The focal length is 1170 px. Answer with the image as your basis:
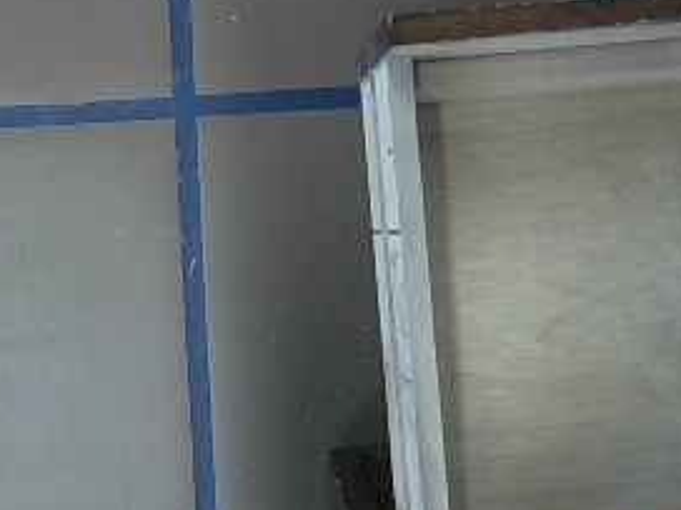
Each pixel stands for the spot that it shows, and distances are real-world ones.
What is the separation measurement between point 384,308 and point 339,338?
0.128 m

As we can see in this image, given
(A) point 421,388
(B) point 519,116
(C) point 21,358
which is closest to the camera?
(A) point 421,388

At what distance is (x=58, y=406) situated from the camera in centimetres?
53.6

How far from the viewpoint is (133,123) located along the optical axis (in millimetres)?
526

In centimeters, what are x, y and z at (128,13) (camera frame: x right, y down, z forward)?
(-9.5, -10.9, 52.1)

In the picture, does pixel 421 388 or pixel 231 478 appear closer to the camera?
pixel 421 388

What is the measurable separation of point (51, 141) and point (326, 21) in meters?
0.136

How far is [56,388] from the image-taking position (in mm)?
535

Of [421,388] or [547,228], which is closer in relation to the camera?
[421,388]

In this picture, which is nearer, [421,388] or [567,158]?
[421,388]

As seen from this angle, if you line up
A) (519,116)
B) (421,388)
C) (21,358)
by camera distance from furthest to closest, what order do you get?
(21,358), (519,116), (421,388)

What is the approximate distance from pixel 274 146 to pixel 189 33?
6.4 centimetres

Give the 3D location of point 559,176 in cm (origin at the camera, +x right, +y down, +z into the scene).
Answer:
(7.8, -2.8, 43.4)

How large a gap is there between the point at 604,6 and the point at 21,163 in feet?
0.903

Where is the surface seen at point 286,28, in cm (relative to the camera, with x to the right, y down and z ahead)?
(-2.4, -10.2, 53.0)

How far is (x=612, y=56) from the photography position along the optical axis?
39.8 centimetres

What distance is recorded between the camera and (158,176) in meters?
0.530

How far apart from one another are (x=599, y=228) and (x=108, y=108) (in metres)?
0.224

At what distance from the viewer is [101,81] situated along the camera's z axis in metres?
0.523

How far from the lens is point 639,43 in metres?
0.397

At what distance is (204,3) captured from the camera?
0.525 metres

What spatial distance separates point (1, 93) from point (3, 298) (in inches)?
3.72

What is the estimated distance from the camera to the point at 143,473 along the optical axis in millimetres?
544
